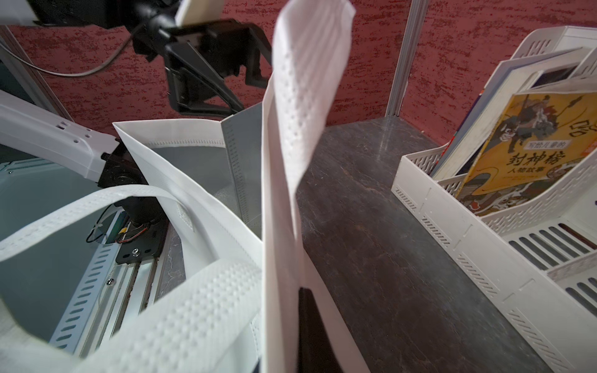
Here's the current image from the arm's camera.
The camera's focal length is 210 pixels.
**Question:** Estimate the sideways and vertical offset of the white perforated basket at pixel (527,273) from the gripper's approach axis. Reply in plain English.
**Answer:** Shift 277 mm right and 115 mm down.

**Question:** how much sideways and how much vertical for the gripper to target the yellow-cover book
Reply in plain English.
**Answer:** Go 317 mm right and 2 mm up.

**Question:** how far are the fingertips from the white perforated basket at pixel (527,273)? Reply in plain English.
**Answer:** Roughly 322 mm.

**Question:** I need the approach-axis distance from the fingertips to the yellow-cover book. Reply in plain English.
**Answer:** 217 mm.

